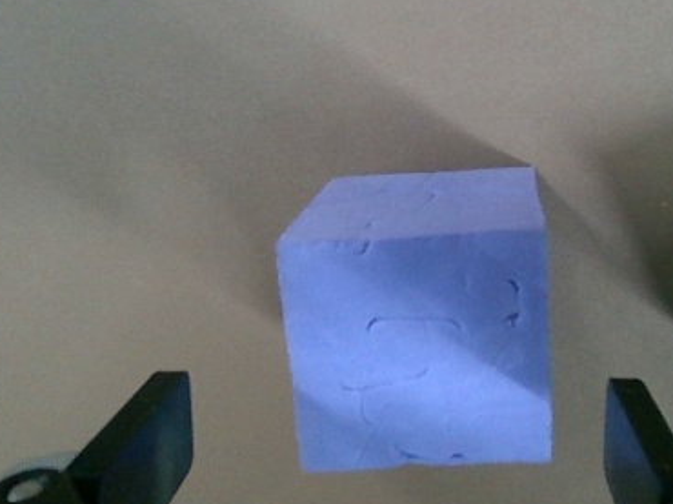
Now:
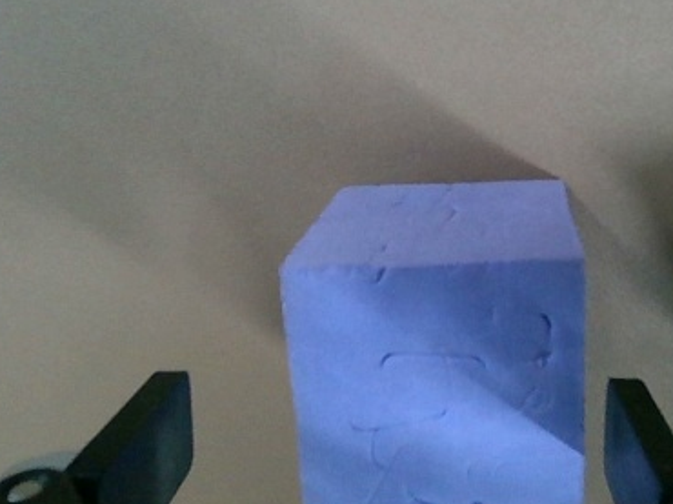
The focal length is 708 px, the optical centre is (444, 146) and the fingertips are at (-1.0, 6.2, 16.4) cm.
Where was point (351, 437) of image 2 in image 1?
[342, 396]
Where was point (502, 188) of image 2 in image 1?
[478, 175]
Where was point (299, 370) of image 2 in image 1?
[293, 335]
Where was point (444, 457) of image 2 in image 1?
[426, 412]
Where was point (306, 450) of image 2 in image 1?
[301, 409]
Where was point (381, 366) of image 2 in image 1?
[367, 330]
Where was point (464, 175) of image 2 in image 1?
[444, 165]
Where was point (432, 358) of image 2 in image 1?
[413, 322]
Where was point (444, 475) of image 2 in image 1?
[427, 429]
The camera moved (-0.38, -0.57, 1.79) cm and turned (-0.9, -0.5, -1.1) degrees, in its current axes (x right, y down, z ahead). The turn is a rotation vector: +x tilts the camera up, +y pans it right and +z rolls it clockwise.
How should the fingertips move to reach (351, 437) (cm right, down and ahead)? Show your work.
In image 1: (342, 396)
Lens distortion: small
Corrected for the turn = (342, 396) rotated by (0.9, 0.5, 1.1) degrees = (344, 381)
Shift in y = 381 - 437 = -56 px
Pixels from centre = 381 - 146 = 235 px
Depth = (focal length * move down - pixels from centre * move ahead) / shift = (708 * (-0.57) - 235 * 1.79) / (-56) = (-403.56 - 420.65) / (-56) = -824.21 / (-56) = 14.7 cm
Right of the camera = (x - centre x) * depth / focal length = (351 - 444) * 14.7 / 708 = -1.9 cm
Down from the camera = (y - centre y) * depth / focal length = (437 - 146) * 14.7 / 708 = 6.0 cm
From the fingertips = (right, down, depth) - fingertips = (-1.9, 6.0, 14.7) - (-1.0, 6.2, 16.4) = (-0.9, -0.2, -1.7) cm
Would the fingertips close on that exact spot? yes
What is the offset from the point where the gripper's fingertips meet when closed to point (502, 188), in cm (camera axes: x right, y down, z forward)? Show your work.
In image 1: (478, 175)
Lens distortion: small
Corrected for the turn = (478, 175) rotated by (0.9, 0.5, 1.1) degrees = (484, 165)
Shift in y = 165 - 188 = -23 px
Pixels from centre = 165 - 146 = 19 px
Depth = (focal length * move down - pixels from centre * move ahead) / shift = (708 * (-0.57) - 19 * 1.79) / (-23) = (-403.56 - 34.01) / (-23) = -437.57 / (-23) = 19.0 cm
Right of the camera = (x - centre x) * depth / focal length = (502 - 444) * 19.0 / 708 = 1.6 cm
Down from the camera = (y - centre y) * depth / focal length = (188 - 146) * 19.0 / 708 = 1.1 cm
From the fingertips = (right, down, depth) - fingertips = (1.6, 1.1, 19.0) - (-1.0, 6.2, 16.4) = (2.6, -5.1, 2.6) cm
Would the fingertips close on that exact spot? no
